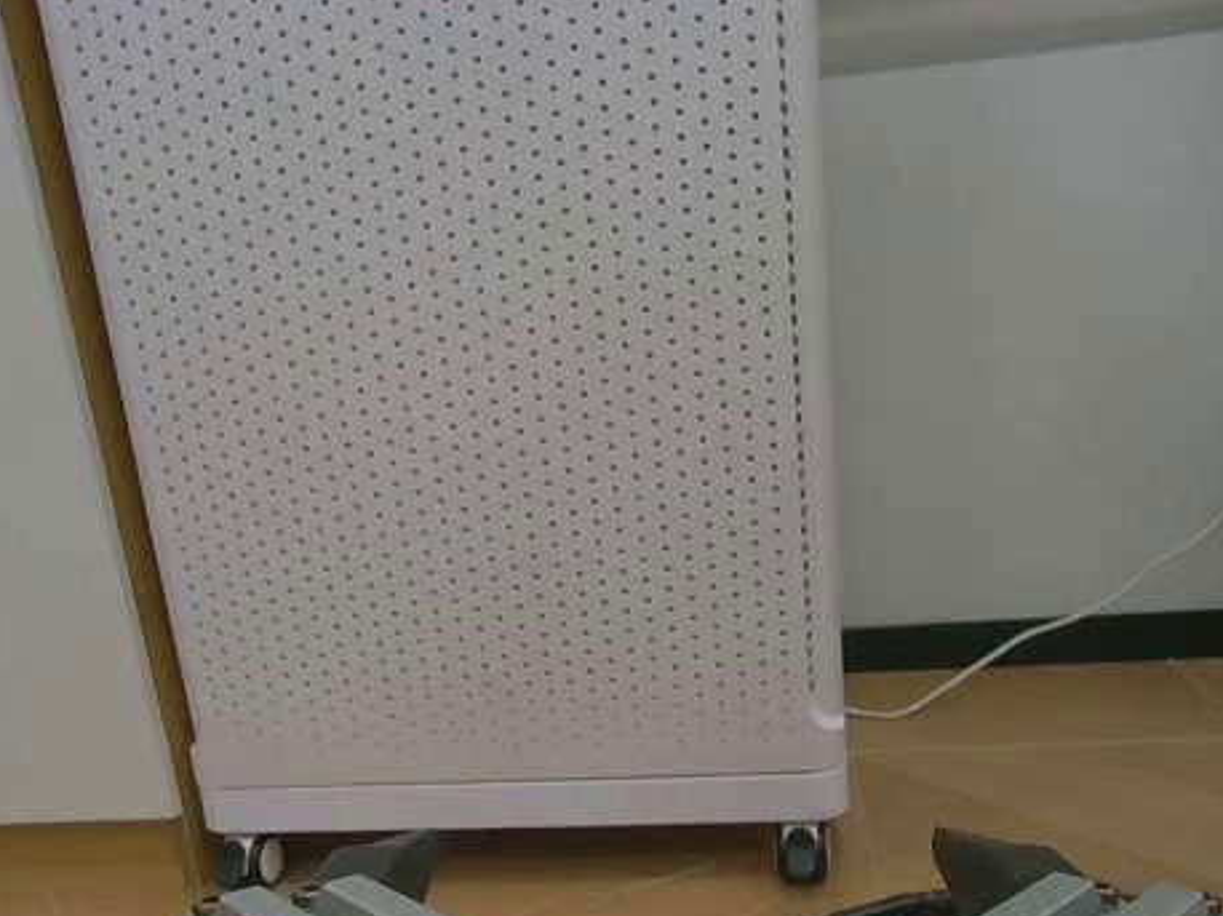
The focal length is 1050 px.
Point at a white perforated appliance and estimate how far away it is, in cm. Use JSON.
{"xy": [455, 225], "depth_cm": 74.4}
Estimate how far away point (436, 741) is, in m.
0.864
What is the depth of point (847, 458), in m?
1.250
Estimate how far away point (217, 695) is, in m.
0.878
